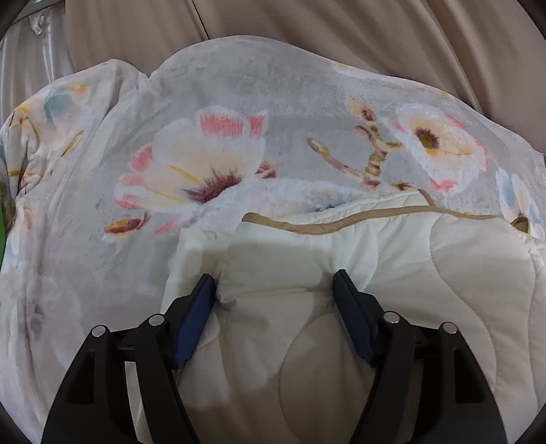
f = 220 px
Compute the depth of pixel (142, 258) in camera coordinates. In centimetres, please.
Approx. 14.1 cm

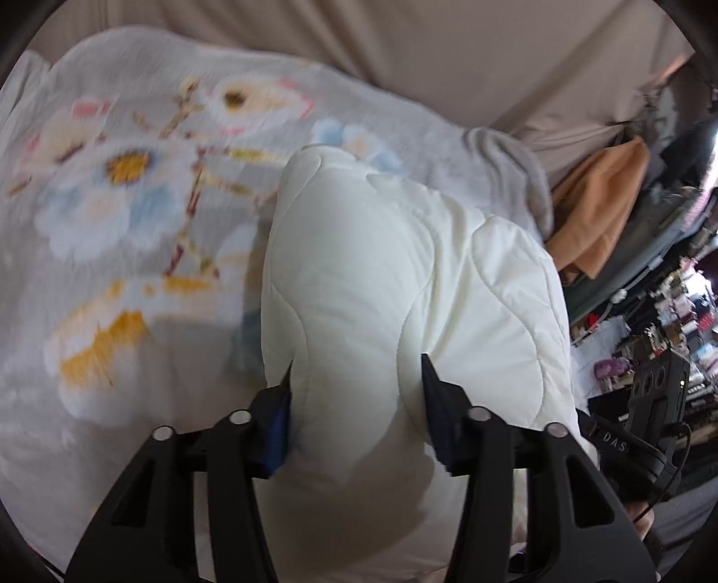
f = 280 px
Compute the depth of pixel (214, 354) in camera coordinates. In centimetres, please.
Approx. 18.6 cm

